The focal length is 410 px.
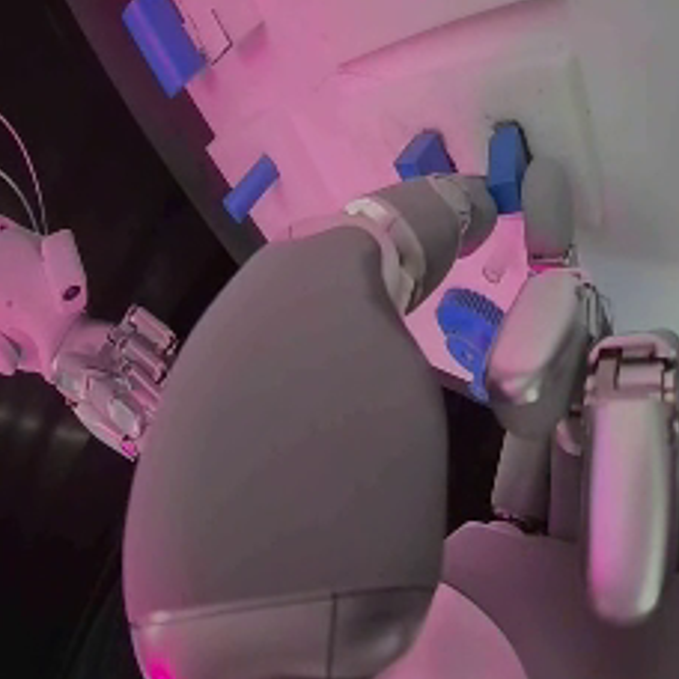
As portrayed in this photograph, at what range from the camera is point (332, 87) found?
183mm

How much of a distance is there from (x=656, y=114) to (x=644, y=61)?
0.014 m

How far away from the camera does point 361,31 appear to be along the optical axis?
0.135 meters

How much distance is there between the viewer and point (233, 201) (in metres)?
0.256

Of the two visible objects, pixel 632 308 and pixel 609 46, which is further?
pixel 632 308

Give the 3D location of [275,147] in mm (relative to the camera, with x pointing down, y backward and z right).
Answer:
(-100, -263, -47)

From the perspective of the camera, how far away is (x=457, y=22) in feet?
0.364

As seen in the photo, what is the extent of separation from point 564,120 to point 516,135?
0.016m

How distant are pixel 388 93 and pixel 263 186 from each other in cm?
12.9

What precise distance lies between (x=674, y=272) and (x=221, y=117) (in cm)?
31.7

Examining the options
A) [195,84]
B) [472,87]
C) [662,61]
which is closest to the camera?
[662,61]

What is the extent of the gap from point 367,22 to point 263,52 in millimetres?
101

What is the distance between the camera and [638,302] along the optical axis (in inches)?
5.06

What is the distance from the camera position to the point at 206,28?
19.4 centimetres

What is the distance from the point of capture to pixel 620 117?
0.292 ft

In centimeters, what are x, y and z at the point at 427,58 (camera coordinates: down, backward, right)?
(-8.2, -13.0, 2.7)

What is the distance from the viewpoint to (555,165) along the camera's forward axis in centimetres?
10.7

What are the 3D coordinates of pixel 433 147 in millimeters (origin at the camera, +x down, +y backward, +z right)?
(-57, -140, 33)

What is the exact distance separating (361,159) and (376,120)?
32mm

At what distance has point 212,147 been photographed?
0.353 meters

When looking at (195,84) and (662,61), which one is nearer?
(662,61)

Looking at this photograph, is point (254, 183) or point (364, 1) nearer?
point (364, 1)

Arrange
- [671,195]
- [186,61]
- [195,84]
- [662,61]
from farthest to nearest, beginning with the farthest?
1. [195,84]
2. [186,61]
3. [671,195]
4. [662,61]
